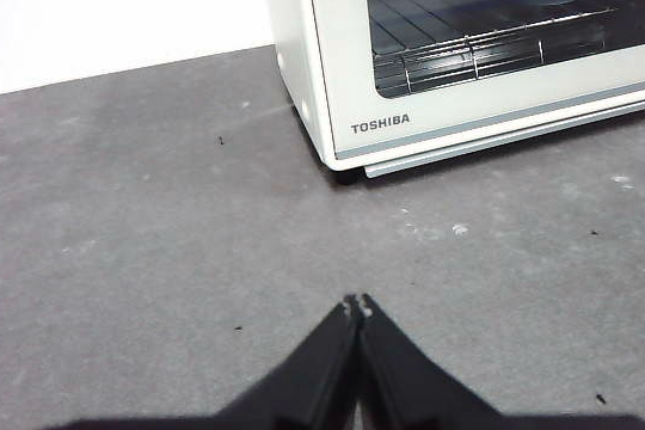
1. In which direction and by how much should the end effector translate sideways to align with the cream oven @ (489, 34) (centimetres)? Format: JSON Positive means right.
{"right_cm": 8.8}
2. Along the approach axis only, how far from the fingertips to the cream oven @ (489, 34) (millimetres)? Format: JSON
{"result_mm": 275}
